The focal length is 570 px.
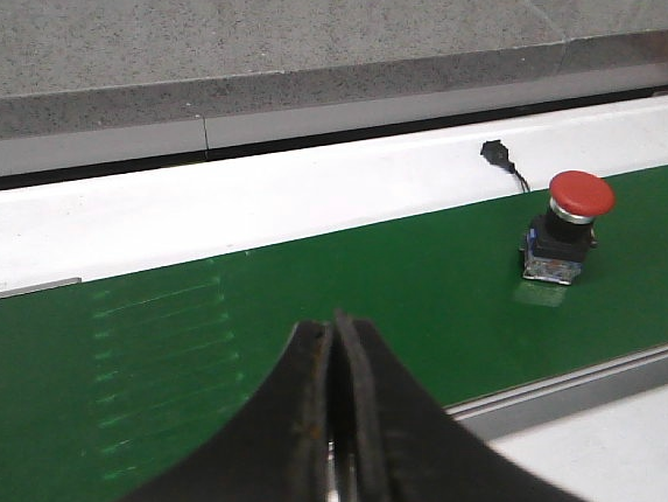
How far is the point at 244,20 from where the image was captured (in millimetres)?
567

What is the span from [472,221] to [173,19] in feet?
1.180

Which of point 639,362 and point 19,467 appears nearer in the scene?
point 19,467

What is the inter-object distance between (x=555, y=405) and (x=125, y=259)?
1.134 feet

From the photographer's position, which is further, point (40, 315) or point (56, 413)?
point (40, 315)

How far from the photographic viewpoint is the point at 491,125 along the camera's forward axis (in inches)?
24.89

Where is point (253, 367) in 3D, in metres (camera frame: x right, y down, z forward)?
(-0.048, 0.069, 0.343)

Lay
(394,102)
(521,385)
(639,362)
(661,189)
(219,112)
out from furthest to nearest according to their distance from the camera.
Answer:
(394,102) > (219,112) > (661,189) > (639,362) > (521,385)

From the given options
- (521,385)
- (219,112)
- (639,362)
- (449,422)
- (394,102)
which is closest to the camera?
(449,422)

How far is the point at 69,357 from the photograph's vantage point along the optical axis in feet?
1.115

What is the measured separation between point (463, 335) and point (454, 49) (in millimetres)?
312

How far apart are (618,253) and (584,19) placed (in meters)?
0.319

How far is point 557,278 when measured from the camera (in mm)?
390

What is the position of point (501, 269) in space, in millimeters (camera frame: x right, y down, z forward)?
(117, 12, 401)

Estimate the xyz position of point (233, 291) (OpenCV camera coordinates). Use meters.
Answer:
(-0.066, 0.026, 0.378)

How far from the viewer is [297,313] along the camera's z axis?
37.0 centimetres

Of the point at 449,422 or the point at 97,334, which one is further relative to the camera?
the point at 97,334

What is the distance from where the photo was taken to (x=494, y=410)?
357 millimetres

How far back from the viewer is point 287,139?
23.06 inches

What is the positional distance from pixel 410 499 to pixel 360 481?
16 millimetres

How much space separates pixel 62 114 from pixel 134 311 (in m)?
0.220

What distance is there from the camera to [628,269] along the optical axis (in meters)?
0.407

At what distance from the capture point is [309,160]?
57.6cm
